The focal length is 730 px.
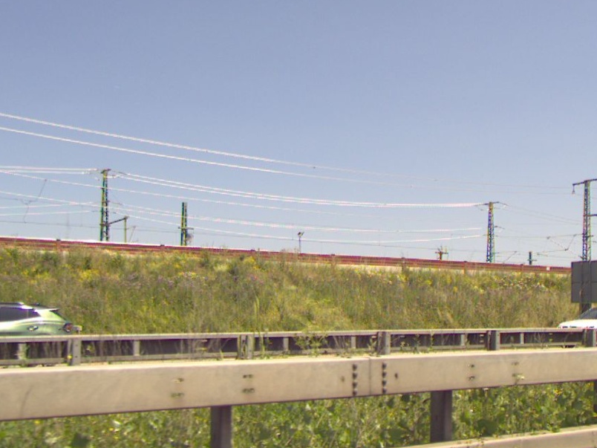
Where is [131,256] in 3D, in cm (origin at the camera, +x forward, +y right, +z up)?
(3256, -746, -142)

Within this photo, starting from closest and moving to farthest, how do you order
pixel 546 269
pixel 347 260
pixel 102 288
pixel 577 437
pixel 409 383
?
pixel 409 383 → pixel 577 437 → pixel 102 288 → pixel 347 260 → pixel 546 269

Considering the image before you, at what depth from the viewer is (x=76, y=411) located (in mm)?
2793

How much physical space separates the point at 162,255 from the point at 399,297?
11.1m

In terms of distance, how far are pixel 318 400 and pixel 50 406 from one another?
1407 millimetres

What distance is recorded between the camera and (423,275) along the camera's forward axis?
40.1 meters

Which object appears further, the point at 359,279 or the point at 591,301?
the point at 591,301

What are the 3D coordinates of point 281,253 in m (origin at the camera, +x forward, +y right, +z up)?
(37.09, -0.91, -1.46)

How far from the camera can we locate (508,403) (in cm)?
427

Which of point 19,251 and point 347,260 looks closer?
point 19,251

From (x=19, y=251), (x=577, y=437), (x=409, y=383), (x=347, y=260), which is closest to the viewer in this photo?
(x=409, y=383)

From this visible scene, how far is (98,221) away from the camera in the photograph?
7635 cm

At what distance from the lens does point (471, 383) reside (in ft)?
12.9

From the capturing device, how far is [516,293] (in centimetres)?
3854

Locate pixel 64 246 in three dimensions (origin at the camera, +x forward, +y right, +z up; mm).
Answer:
(33436, -10747, -1016)

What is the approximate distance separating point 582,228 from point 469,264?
29.0 metres

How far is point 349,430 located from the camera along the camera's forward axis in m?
4.44

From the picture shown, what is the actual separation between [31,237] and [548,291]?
28.0m

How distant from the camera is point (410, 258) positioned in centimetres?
4360

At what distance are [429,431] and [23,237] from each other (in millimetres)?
31542

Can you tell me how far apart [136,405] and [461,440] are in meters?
1.81

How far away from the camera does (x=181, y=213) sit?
66543mm
